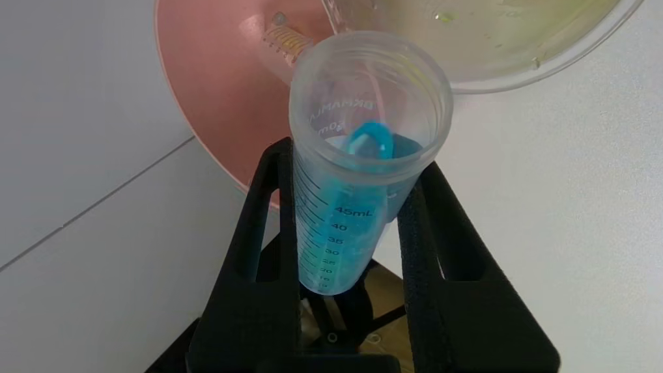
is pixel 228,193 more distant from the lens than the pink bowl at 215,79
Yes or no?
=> yes
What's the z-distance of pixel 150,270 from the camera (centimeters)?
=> roughly 48.4 centimeters
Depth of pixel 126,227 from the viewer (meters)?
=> roughly 0.410 meters
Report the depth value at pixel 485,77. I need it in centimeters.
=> roughly 10.9 centimeters
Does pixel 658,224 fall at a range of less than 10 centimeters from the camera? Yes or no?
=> no
